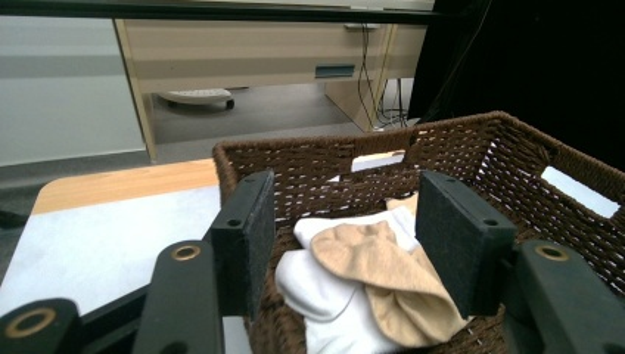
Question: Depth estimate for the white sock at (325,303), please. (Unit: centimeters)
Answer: 28.4 centimeters from the camera.

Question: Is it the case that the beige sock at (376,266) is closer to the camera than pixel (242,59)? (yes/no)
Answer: Yes

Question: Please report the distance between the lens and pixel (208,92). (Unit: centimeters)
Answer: The depth is 190.7 centimeters.

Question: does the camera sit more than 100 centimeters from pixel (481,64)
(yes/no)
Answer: Yes

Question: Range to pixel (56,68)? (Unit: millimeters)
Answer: It's roughly 1150 millimeters from the lens.

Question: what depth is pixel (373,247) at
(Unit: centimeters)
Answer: It's 29.9 centimeters away.

